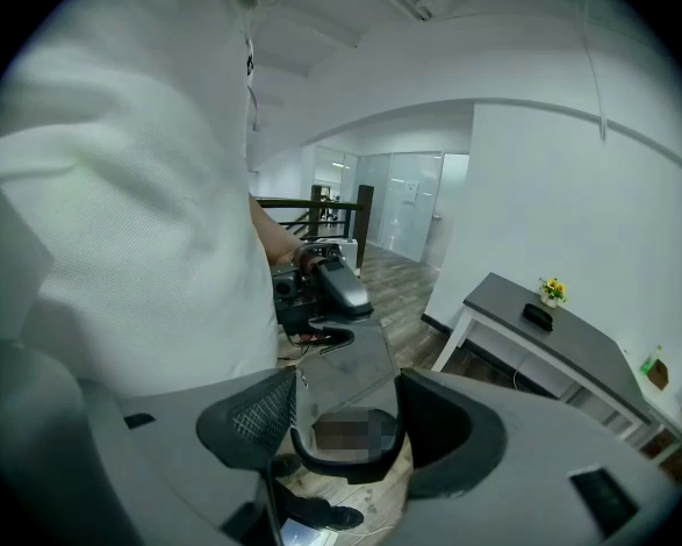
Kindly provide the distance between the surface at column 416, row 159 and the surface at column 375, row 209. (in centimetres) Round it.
147 cm
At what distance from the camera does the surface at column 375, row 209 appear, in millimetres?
4137 mm
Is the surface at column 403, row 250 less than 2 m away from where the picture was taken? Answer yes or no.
No
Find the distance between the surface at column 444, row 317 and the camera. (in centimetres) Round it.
152 cm
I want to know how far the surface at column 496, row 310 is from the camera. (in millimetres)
627 mm
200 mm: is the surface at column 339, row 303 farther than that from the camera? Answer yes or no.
No
